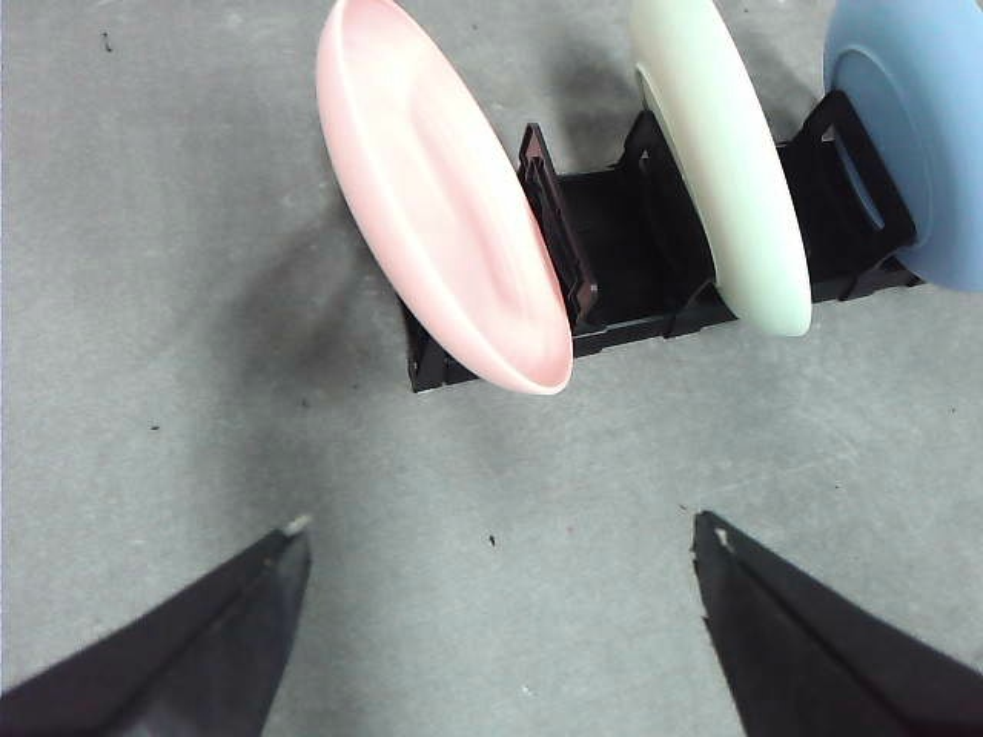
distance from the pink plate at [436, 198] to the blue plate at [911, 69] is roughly 235 mm
